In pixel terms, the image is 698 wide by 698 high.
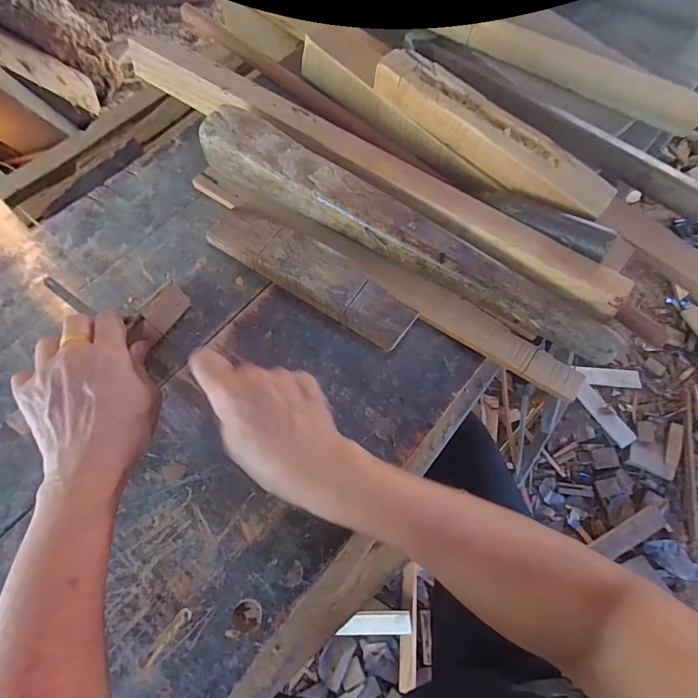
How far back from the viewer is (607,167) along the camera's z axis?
0.43 m

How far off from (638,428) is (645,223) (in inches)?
32.34

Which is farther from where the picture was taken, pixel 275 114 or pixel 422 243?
pixel 275 114

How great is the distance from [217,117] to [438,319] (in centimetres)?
28.0

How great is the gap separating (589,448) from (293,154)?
1010mm

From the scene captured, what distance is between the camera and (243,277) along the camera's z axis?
15.40 inches

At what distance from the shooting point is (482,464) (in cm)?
54.9

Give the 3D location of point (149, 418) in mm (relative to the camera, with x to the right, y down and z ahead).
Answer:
(-144, 50, 293)

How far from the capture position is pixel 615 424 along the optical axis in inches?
40.31

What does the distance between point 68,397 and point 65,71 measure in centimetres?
165.1

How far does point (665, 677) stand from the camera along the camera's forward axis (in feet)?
0.64

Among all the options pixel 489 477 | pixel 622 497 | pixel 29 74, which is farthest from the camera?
pixel 29 74

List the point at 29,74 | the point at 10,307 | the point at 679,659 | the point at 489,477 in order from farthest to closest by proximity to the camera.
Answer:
the point at 29,74, the point at 489,477, the point at 10,307, the point at 679,659

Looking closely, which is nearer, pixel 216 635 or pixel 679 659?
pixel 679 659

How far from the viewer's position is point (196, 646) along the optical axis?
0.937ft

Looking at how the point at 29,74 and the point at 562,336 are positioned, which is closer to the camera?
the point at 562,336

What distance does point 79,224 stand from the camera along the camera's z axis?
406mm

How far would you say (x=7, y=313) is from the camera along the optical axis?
37.0 cm

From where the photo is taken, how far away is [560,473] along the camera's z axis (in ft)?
3.29

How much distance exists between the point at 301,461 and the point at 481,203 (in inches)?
11.07

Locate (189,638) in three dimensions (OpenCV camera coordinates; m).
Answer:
(-0.113, 0.204, 0.287)

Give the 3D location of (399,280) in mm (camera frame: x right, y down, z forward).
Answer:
(47, -64, 378)

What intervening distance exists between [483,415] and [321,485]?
0.87 m
